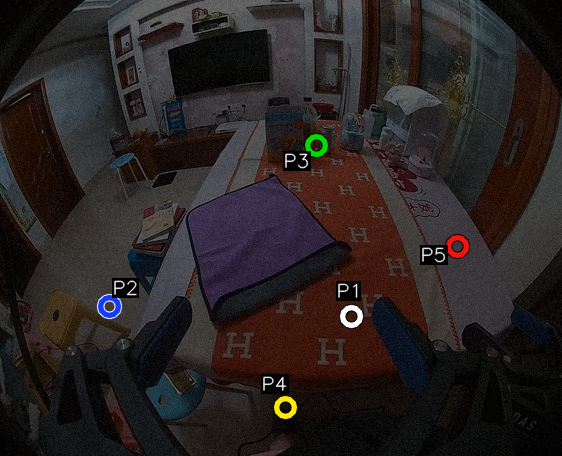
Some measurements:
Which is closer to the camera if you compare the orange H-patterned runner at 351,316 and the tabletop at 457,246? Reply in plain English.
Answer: Of the orange H-patterned runner at 351,316 and the tabletop at 457,246, the camera is closer to the orange H-patterned runner.
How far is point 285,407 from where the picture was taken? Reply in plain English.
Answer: The distance from the camera to point 285,407 comes out to 30.7 inches.
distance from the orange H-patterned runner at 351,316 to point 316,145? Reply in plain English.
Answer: Between the orange H-patterned runner at 351,316 and point 316,145, the distance is 27.1 inches.
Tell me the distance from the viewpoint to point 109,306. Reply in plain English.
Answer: From the lens, point 109,306 is about 44.2 inches away.
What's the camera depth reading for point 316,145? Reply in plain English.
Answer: The distance between the lens and point 316,145 is 31.8 inches.
